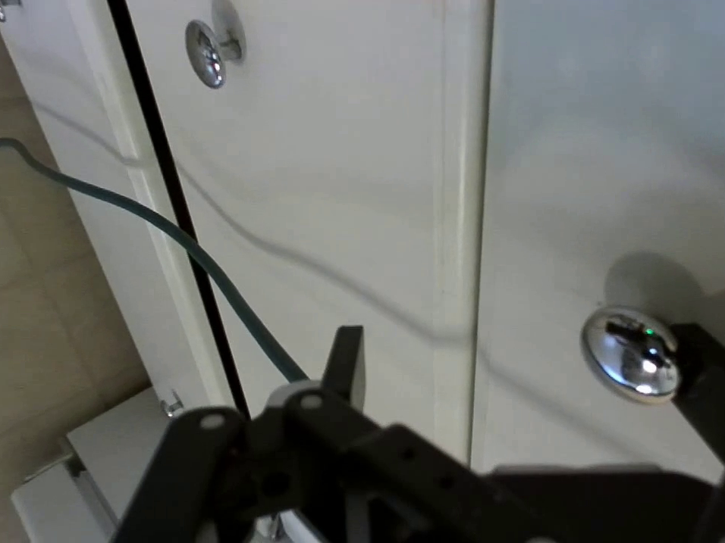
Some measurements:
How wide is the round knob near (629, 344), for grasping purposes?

About 3.1 centimeters

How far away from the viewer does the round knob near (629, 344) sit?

About 16.0 centimeters

